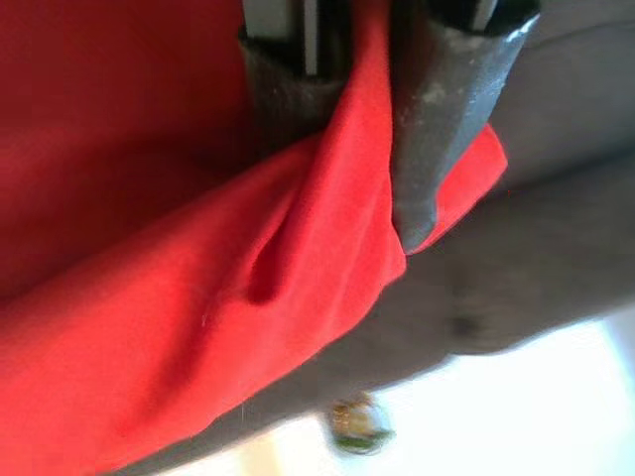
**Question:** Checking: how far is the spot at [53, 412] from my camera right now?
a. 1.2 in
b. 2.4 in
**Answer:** b. 2.4 in

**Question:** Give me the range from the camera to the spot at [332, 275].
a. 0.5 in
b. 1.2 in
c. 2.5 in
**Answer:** c. 2.5 in

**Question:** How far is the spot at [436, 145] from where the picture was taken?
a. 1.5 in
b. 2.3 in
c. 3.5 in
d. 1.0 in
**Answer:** b. 2.3 in

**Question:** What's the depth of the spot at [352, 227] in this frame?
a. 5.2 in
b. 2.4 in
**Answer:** b. 2.4 in

